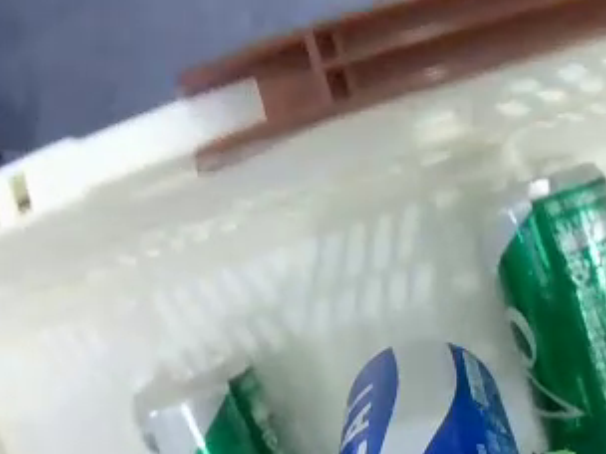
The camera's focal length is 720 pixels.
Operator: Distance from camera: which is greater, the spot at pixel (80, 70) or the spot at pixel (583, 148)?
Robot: spot at pixel (80, 70)
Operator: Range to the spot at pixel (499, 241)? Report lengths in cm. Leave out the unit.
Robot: 26.8
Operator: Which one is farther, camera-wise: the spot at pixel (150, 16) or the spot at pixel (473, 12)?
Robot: spot at pixel (150, 16)
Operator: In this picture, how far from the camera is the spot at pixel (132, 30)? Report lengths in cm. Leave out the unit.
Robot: 103.2
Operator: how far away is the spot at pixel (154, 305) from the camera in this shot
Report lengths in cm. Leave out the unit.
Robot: 29.7
